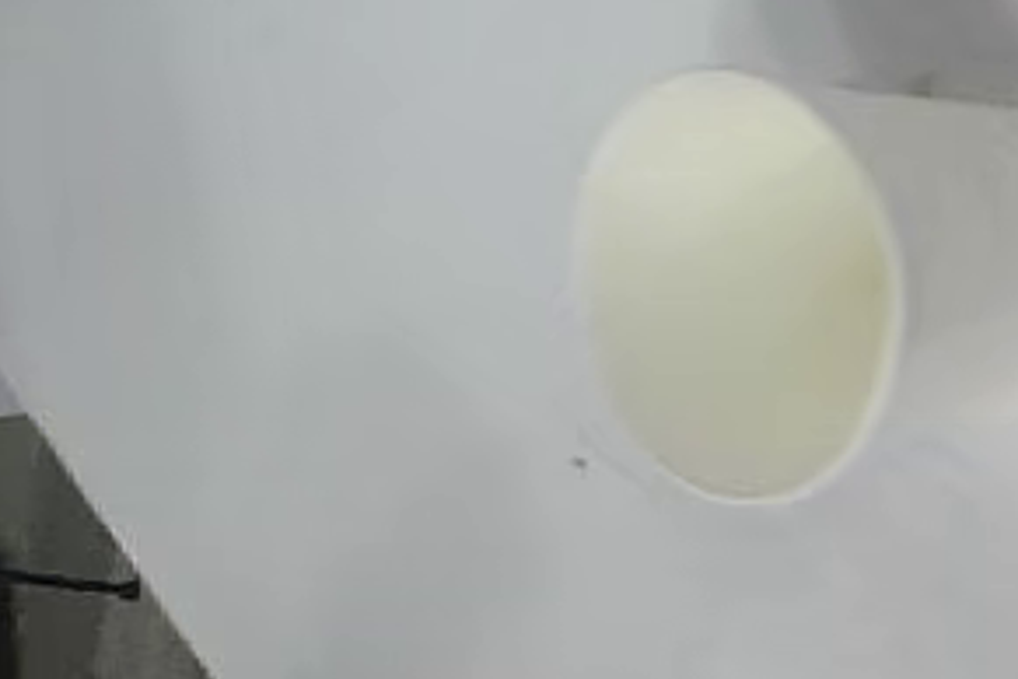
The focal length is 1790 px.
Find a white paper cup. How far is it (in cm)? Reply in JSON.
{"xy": [809, 264], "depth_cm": 32.5}
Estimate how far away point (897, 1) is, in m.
0.36
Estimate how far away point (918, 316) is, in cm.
25.8
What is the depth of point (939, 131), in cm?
28.9
